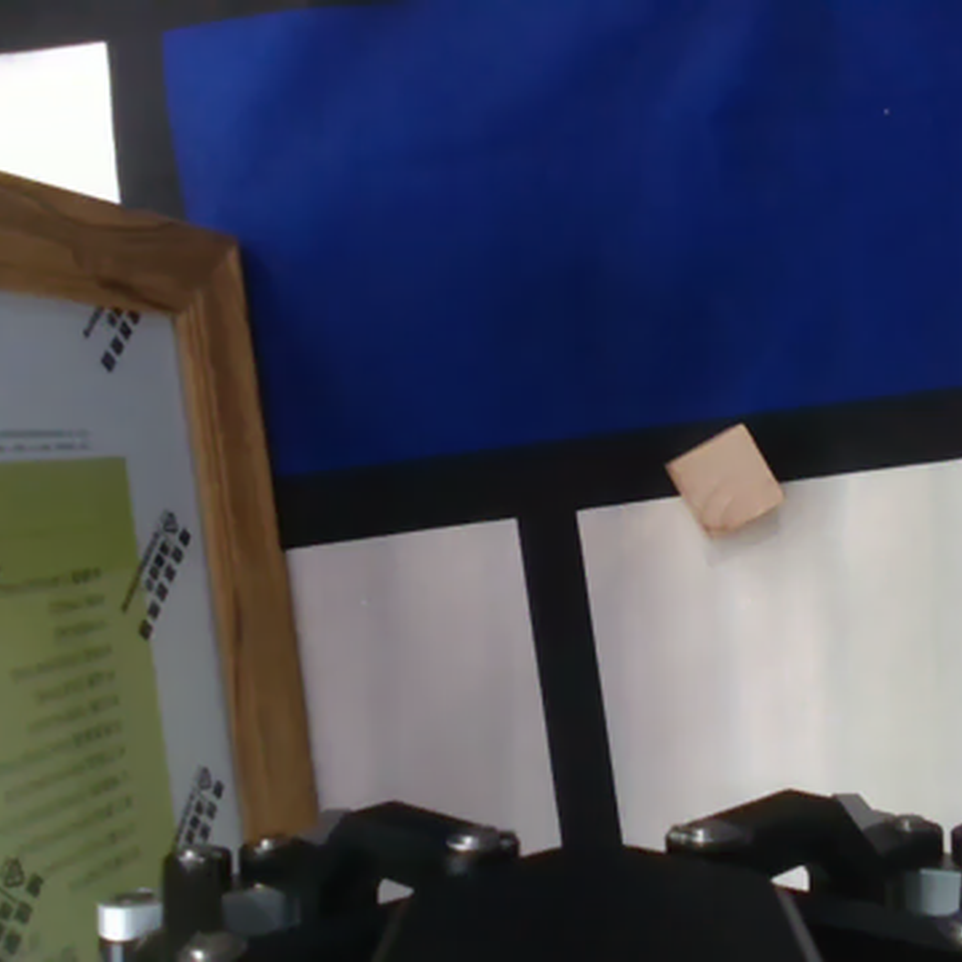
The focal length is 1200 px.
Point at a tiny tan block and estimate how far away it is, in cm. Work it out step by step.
Pixel: (722, 476)
Endpoints: (704, 445), (748, 522)
Size in the image = √((748 - 704)² + (522 - 445)²) = 89 px
Physical size ≈ 2.9 cm
Distance from the camera = focal length × physical size / size in the image = 1200 × 2.9 / 89 = 39.1 cm
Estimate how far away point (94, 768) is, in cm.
33.1
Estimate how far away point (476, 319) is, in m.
0.42
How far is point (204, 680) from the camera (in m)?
0.38
